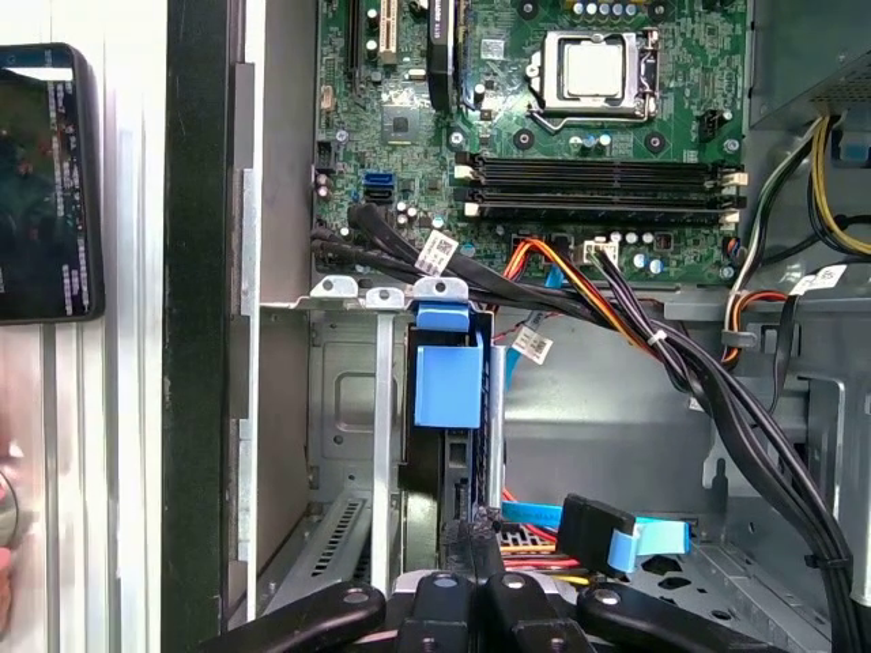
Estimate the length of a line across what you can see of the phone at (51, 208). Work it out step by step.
Actual size ≈ 16.5 cm
Edges: (51, 44), (51, 321)
Size in the image = 321 - 44 = 277 px
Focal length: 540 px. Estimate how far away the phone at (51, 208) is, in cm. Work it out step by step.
Distance = focal length × actual size / size in the image = 540 × 16.5 / 277 = 32.2 cm
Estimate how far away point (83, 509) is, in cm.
34.1
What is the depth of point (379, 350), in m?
0.177
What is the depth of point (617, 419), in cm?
32.9
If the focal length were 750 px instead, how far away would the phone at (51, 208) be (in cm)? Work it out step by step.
Distance = focal length × actual size / size in the image = 750 × 16.5 / 277 = 44.7 cm
